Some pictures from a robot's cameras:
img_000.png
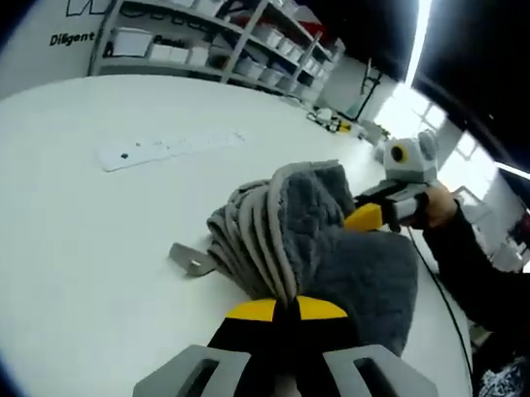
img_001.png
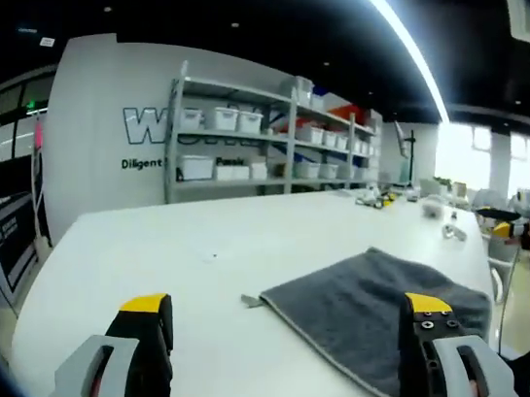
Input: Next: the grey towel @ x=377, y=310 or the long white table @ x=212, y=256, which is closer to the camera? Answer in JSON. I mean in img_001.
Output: {"value": "grey towel"}
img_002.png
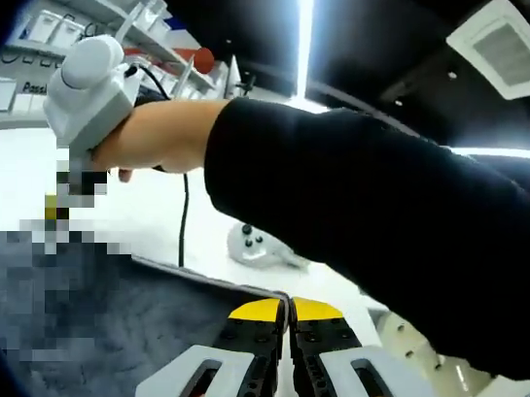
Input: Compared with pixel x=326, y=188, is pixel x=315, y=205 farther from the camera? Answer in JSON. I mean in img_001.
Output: {"value": false}
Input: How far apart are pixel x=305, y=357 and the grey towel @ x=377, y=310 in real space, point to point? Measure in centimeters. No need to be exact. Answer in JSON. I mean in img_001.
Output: {"value_cm": 14}
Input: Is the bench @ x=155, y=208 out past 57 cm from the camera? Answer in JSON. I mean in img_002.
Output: {"value": false}
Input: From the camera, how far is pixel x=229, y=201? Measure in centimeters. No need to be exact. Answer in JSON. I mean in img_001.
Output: {"value_cm": 107}
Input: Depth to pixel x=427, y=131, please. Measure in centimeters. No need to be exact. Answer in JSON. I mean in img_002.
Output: {"value_cm": 316}
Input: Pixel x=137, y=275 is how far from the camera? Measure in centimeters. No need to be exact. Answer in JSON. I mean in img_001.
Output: {"value_cm": 34}
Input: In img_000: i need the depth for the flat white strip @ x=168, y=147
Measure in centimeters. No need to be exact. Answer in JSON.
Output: {"value_cm": 26}
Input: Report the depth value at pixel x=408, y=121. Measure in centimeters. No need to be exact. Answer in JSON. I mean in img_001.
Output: {"value_cm": 458}
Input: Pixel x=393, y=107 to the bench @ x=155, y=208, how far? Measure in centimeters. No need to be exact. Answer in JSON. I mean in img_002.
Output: {"value_cm": 434}
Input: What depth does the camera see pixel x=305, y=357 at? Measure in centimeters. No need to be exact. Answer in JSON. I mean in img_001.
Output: {"value_cm": 19}
